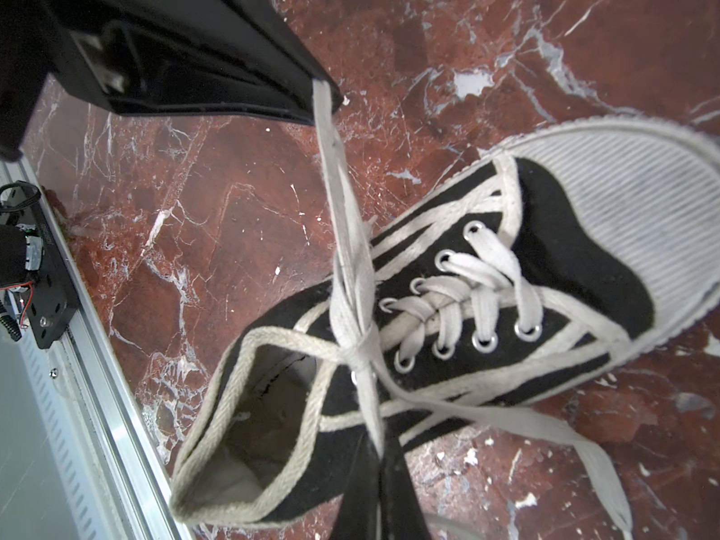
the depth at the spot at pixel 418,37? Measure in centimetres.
17.9 centimetres
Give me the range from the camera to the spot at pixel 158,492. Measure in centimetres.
25.1 centimetres
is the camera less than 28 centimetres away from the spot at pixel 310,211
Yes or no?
Yes
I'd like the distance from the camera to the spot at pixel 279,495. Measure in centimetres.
10.9 centimetres
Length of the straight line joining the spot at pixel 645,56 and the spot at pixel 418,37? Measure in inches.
4.4 inches
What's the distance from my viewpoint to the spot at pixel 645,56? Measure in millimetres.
129 millimetres
